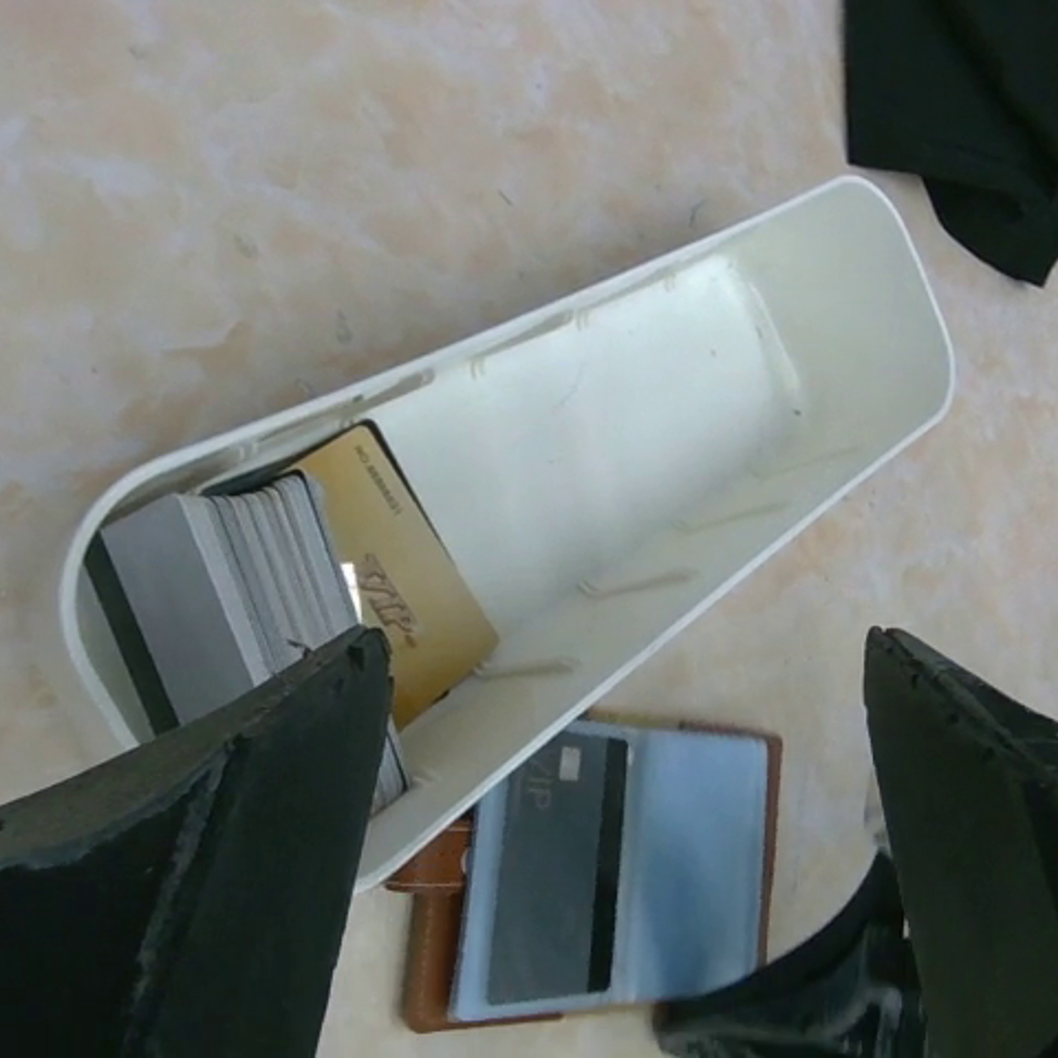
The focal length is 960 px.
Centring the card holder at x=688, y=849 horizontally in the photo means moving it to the left.
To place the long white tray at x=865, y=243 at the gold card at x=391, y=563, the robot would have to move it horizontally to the left in the image.
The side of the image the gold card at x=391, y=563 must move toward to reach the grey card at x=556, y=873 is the right.
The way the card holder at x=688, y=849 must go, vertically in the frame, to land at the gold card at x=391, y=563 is up.
